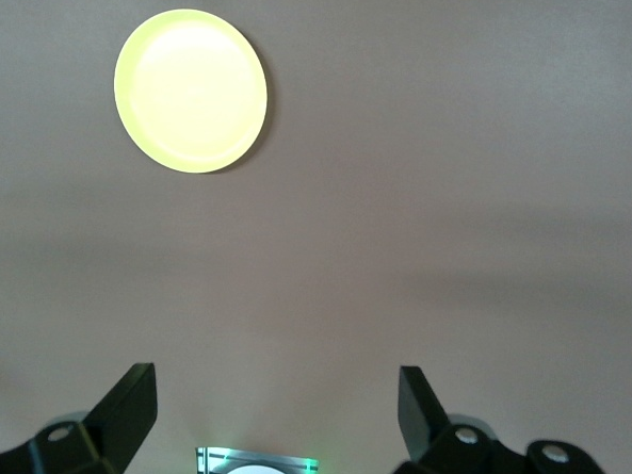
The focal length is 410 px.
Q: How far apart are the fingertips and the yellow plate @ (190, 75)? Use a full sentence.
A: Distance from the claw tips to the yellow plate @ (190, 75) is estimated at 428 millimetres.
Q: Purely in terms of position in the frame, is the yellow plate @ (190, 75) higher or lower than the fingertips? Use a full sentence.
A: In the frame, the yellow plate @ (190, 75) appears higher than the fingertips.
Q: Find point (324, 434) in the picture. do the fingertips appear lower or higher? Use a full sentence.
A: The fingertips are higher in the picture.
